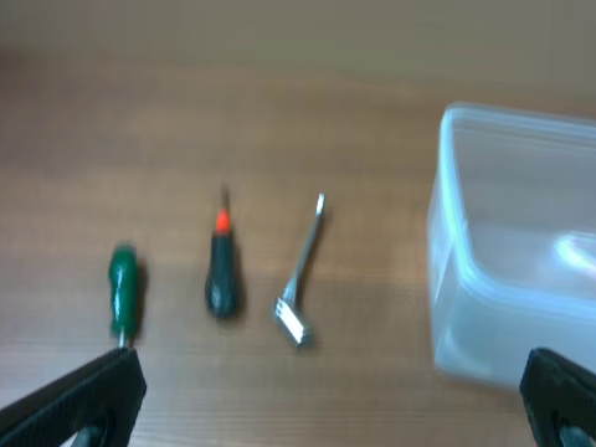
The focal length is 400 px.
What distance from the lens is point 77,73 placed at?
1.825 feet

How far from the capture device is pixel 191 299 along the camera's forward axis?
28.8 cm

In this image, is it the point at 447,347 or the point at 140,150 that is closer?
the point at 447,347

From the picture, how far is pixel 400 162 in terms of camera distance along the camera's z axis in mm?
421

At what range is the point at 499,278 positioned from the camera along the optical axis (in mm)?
302

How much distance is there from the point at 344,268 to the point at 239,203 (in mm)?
117

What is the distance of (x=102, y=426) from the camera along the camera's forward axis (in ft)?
0.281

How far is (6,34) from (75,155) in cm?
32.4

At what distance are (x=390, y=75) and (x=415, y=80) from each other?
0.038 metres

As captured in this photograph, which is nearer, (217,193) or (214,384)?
(214,384)

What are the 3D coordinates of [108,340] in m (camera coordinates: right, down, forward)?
(-0.118, 0.074, 0.264)

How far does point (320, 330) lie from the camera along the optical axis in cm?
27.0

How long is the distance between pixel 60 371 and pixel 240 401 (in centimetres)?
10.8

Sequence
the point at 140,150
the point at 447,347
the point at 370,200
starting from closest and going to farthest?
the point at 447,347, the point at 370,200, the point at 140,150

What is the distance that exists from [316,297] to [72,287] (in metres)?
0.170

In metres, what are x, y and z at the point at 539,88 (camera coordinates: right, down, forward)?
(0.356, -0.199, 0.561)

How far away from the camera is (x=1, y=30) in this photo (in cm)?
59.4

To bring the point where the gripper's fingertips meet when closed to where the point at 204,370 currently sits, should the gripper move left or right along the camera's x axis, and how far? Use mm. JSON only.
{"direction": "left", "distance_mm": 64}

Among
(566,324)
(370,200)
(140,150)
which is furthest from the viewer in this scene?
(140,150)

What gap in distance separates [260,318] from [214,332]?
0.101 feet

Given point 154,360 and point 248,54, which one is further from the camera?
point 248,54

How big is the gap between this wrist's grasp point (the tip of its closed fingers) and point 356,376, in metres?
0.165

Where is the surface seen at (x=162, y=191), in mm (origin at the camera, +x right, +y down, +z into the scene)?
(-122, -29, 377)

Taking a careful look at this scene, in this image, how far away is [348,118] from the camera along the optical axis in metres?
0.487

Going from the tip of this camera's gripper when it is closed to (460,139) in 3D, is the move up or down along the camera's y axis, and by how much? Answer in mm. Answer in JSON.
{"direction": "up", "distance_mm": 97}

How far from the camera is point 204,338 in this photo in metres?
0.266

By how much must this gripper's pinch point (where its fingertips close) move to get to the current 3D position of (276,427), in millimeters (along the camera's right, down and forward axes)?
(-20, 79, 129)
